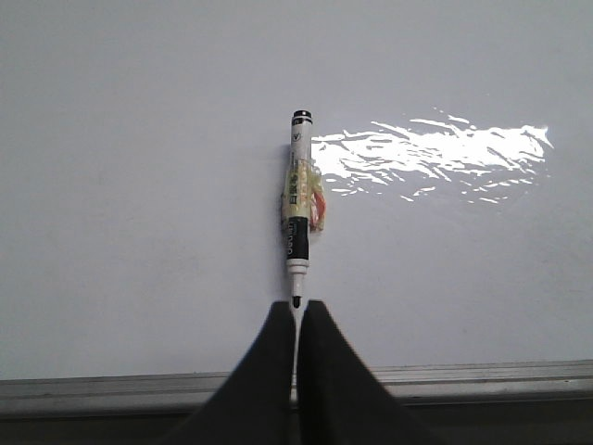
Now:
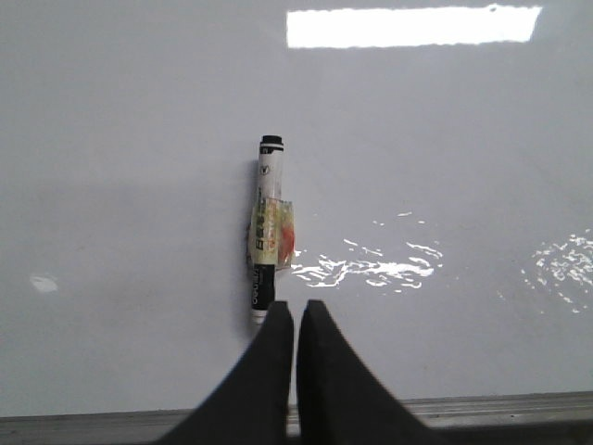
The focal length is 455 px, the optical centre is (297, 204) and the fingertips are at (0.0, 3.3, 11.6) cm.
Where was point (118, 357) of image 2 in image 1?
[157, 319]
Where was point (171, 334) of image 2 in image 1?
[209, 296]
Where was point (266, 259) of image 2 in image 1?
[299, 212]
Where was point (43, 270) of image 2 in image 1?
[96, 238]
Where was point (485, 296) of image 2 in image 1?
[519, 259]
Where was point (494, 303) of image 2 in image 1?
[528, 266]
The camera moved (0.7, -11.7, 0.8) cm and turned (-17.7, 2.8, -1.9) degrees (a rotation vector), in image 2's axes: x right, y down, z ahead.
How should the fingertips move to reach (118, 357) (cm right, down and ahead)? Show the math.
Same point in image 1: (157, 319)
Lens distortion: small
Corrected for the turn = (157, 319) rotated by (17.7, -2.8, 1.9) degrees = (135, 172)
Disparity in y = 172 - 357 = -185 px
Pixels from centre = 172 - 204 = -32 px
Depth = (focal length * move down - pixels from centre * move ahead) / disparity = (455 * (-11.7) - (-32) * 0.8) / (-185) = (-5323.5 - (-25.6)) / (-185) = -5297.9 / (-185) = 28.6 cm
Right of the camera: about -11.1 cm
Down from the camera: about 9.5 cm
From the fingertips = (right, down, depth) - fingertips = (-11.1, 9.5, 28.6) - (0.0, 3.3, 11.6) = (-11.1, 6.2, 17.0) cm
Would closing now pinch that exact spot? no
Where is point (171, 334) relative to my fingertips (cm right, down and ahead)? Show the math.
Same point in image 1: (209, 296)
Lens distortion: small
Corrected for the turn = (209, 296) rotated by (17.7, -2.8, 1.9) degrees = (186, 151)
Disparity in y = 151 - 334 = -183 px
Pixels from centre = 151 - 204 = -53 px
Depth = (focal length * move down - pixels from centre * move ahead) / disparity = (455 * (-11.7) - (-53) * 0.8) / (-183) = (-5323.5 - (-42.4)) / (-183) = -5281.1 / (-183) = 28.9 cm
Right of the camera = (x - centre x) * depth / focal length = (171 - 297) * 28.9 / 455 = -8.0 cm
Down from the camera = (y - centre y) * depth / focal length = (334 - 204) * 28.9 / 455 = 8.3 cm
From the fingertips = (right, down, depth) - fingertips = (-8.0, 8.3, 28.9) - (0.0, 3.3, 11.6) = (-8.0, 5.0, 17.3) cm
Would closing now pinch that exact spot? no
